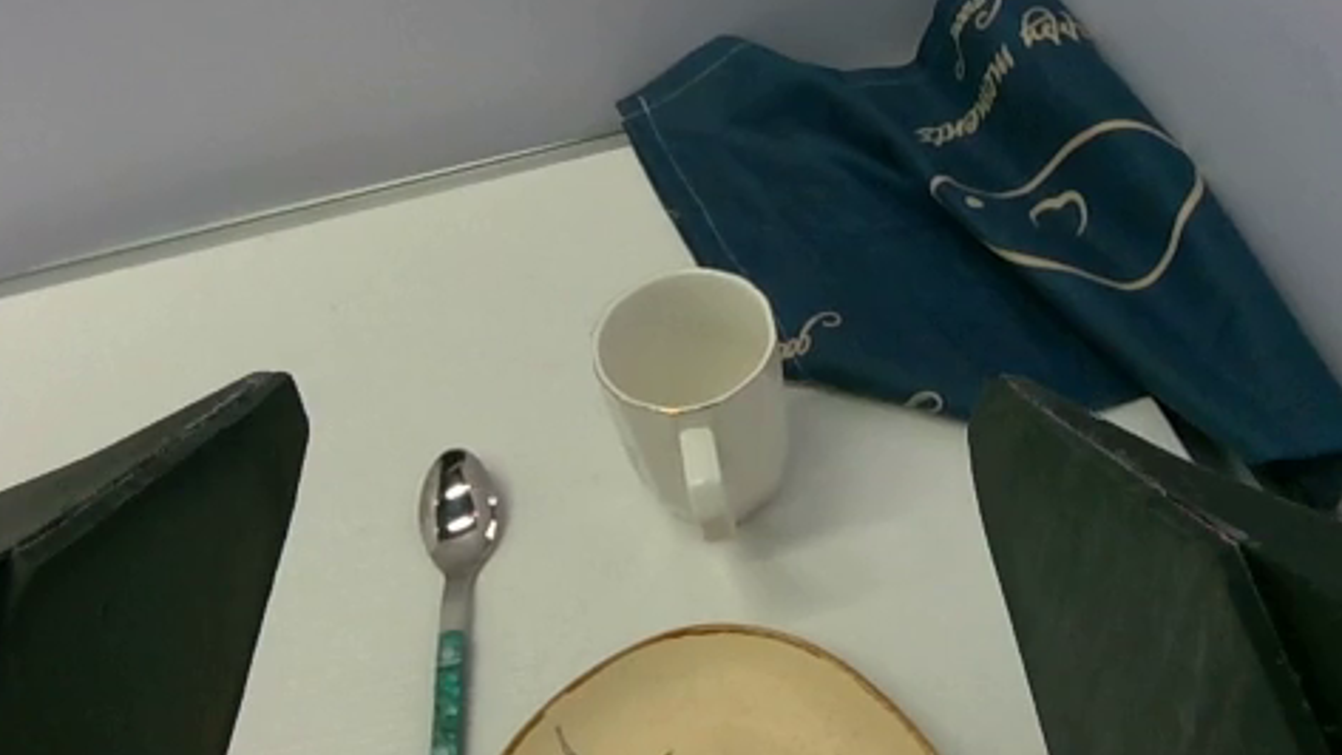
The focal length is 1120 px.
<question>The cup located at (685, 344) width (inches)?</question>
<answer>2.9 in</answer>
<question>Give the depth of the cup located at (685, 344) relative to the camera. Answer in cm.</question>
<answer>Close to 53.4 cm.</answer>
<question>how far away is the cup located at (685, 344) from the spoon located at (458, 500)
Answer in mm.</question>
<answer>It's about 143 mm.</answer>
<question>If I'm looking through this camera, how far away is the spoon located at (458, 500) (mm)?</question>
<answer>Looks like 565 mm.</answer>
